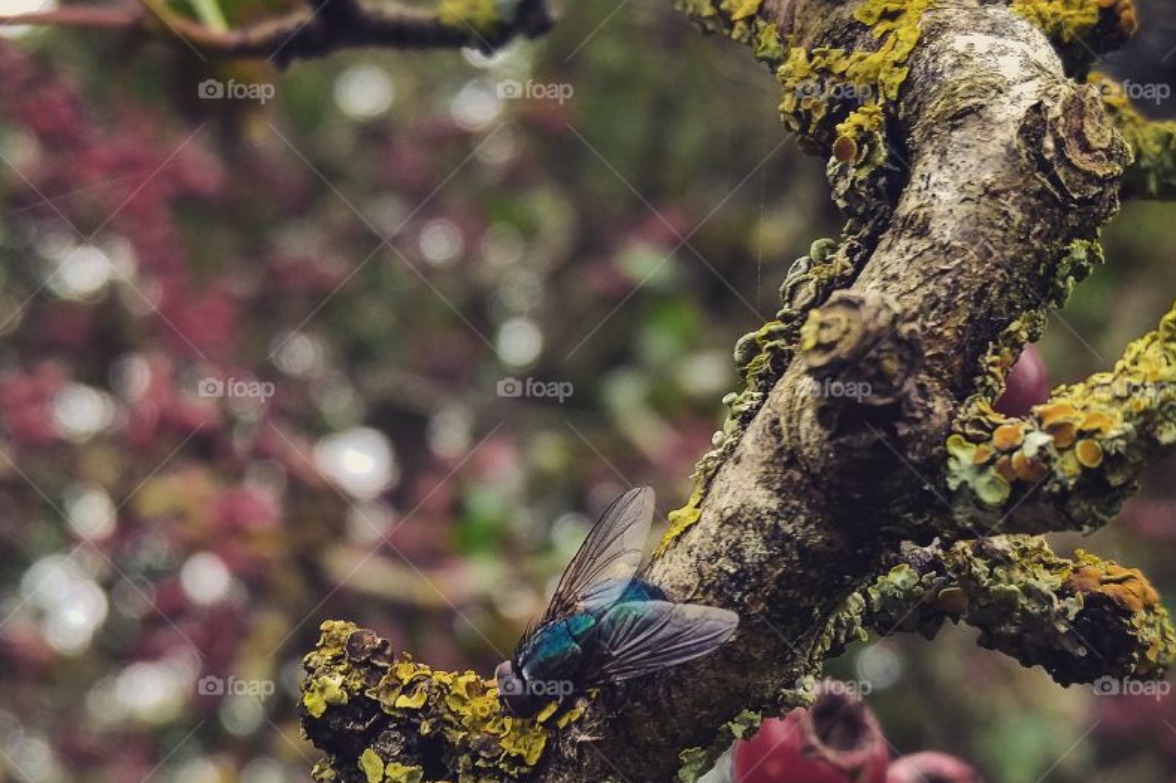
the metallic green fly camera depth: 93 mm
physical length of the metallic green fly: 11 mm
